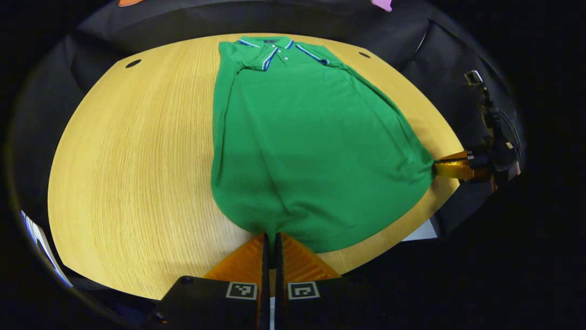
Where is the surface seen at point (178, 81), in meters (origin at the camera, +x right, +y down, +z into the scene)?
(-0.198, -0.172, 0.225)

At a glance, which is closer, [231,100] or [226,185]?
[226,185]

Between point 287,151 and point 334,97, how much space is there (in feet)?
0.51

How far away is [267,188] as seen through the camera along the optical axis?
6.64 inches

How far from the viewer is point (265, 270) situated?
8.5 centimetres

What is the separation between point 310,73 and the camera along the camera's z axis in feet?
0.97

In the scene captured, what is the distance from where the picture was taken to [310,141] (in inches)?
8.22

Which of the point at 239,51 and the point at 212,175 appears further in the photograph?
the point at 239,51

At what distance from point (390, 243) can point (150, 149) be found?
0.33 m

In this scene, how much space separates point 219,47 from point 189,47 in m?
0.10

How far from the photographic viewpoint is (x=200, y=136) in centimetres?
18.3

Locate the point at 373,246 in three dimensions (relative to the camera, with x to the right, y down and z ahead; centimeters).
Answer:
(9.6, 10.6, 16.6)

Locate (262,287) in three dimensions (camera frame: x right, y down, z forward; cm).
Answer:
(-1.4, 7.2, 6.7)

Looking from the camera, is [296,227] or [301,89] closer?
[296,227]

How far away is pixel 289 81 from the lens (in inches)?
10.45

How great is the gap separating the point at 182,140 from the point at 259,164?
10.3 cm

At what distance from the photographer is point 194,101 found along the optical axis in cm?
20.8

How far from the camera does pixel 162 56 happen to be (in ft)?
0.90

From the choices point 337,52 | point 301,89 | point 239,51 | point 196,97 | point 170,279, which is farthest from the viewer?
point 337,52

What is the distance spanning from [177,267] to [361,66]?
61.9 centimetres

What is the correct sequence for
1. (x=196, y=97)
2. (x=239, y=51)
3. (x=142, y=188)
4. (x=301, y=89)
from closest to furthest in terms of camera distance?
(x=142, y=188)
(x=196, y=97)
(x=301, y=89)
(x=239, y=51)

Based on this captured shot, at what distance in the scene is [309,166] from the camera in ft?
0.63

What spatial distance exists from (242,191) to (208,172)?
0.04 meters
